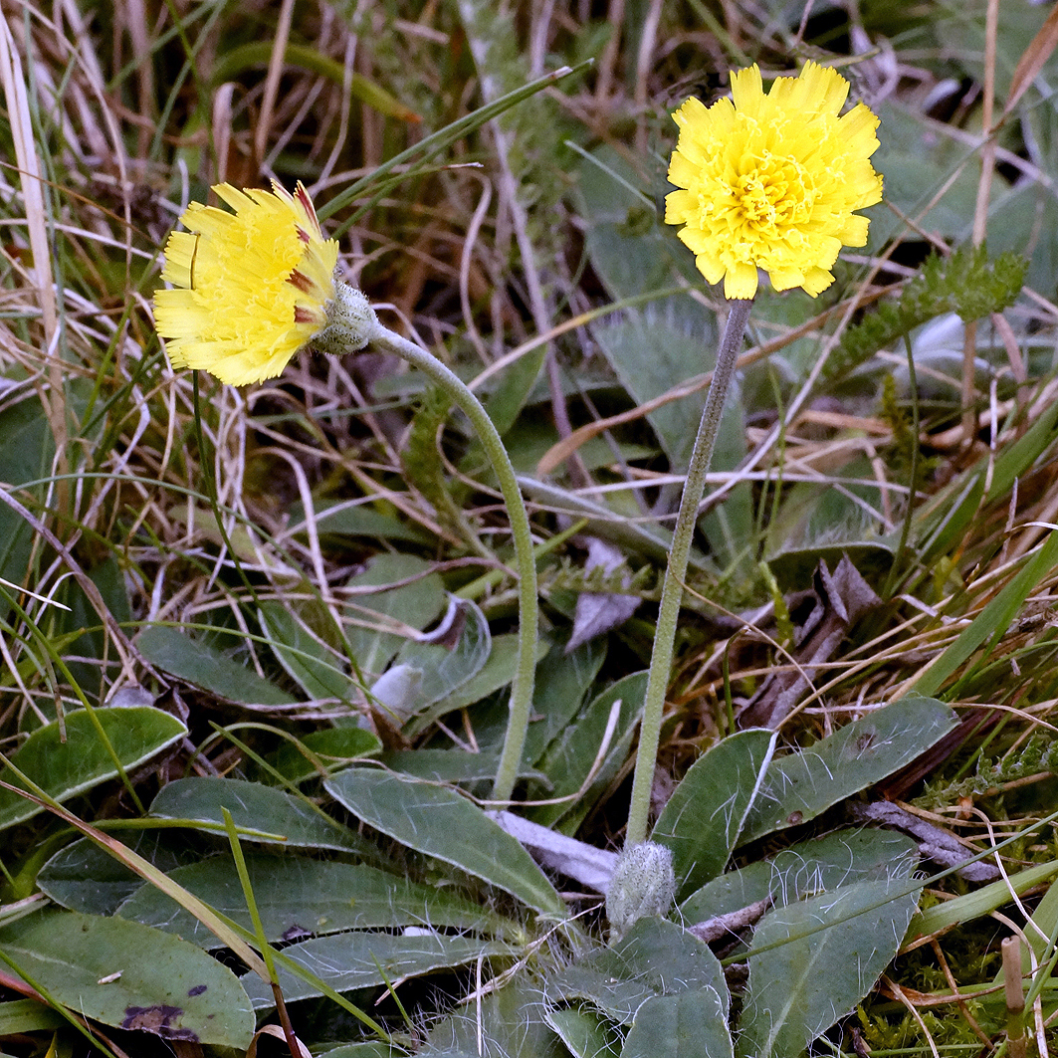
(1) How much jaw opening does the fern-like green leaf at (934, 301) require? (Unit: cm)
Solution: About 0.9 centimetres
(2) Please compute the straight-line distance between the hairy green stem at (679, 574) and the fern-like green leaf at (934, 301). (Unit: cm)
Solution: About 5.6 centimetres
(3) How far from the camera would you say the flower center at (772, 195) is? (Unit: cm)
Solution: About 14.5 centimetres
